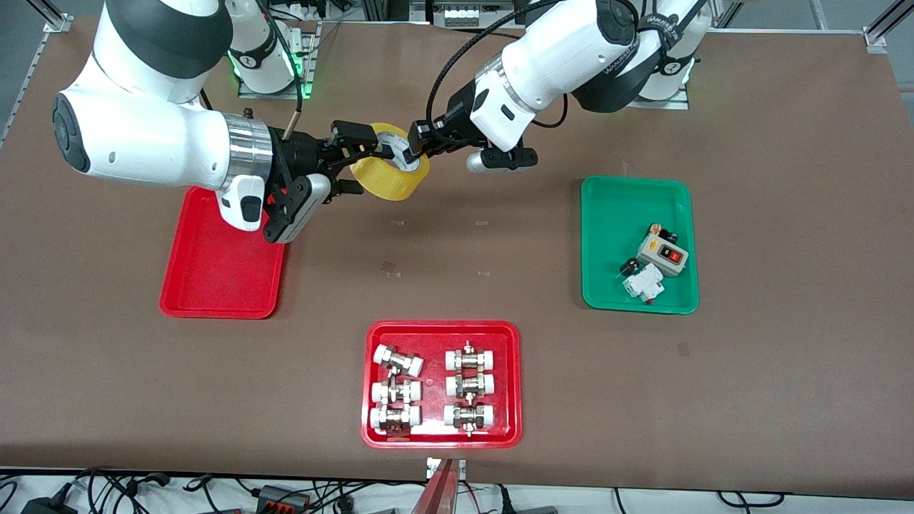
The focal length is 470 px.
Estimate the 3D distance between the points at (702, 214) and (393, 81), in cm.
87.6
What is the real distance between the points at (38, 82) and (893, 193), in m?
2.294
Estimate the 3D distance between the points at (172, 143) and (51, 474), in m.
0.969
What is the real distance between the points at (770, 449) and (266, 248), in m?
1.204
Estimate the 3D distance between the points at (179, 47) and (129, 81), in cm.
7.7
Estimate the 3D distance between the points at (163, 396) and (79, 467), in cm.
20.1
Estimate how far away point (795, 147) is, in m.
1.216
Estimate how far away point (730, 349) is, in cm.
104.7
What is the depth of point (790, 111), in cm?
125.1
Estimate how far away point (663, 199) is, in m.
1.164
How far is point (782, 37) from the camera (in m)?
1.336
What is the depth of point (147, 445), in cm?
98.3
